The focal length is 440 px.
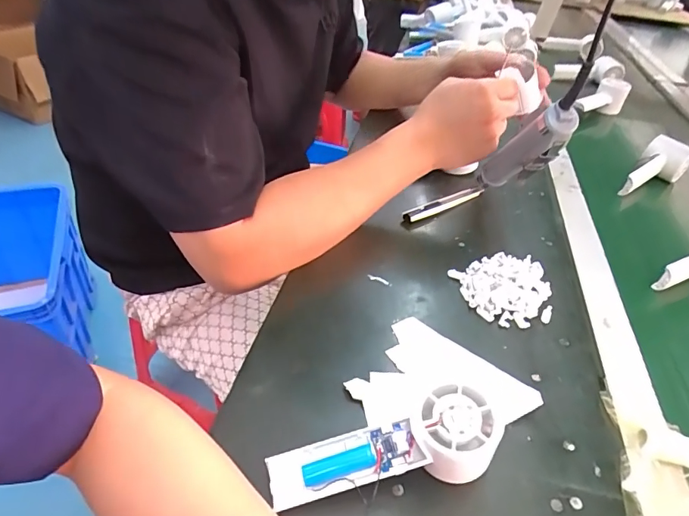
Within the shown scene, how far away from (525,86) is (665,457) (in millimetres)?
477

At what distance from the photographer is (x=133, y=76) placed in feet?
1.189

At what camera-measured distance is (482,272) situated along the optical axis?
0.467m

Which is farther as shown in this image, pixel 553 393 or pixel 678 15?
pixel 678 15

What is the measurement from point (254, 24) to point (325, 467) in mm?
436

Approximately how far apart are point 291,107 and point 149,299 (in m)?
0.364

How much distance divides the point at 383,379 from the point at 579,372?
17.5cm

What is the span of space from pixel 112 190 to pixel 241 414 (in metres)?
0.356

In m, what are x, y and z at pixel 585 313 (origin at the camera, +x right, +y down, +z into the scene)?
(0.239, 0.055, 0.440)

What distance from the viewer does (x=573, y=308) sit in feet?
1.461

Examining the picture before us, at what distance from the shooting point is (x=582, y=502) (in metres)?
0.304

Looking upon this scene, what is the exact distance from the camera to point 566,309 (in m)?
0.444

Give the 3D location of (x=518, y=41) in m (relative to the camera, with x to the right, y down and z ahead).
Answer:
(0.401, -0.501, 1.025)

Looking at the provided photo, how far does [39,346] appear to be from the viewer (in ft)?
0.854

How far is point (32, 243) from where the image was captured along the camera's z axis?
1260 mm

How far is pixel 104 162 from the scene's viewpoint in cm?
42.0

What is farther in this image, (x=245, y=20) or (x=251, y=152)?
(x=245, y=20)

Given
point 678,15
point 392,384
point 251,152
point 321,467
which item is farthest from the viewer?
point 678,15

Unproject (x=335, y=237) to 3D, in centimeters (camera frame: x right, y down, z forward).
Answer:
(-1.0, -2.2, 46.6)

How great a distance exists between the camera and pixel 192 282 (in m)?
0.630

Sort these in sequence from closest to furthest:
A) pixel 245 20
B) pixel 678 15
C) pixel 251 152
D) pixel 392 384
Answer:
pixel 392 384 < pixel 251 152 < pixel 245 20 < pixel 678 15

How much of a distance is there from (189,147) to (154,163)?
0.038 m

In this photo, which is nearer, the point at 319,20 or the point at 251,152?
the point at 251,152
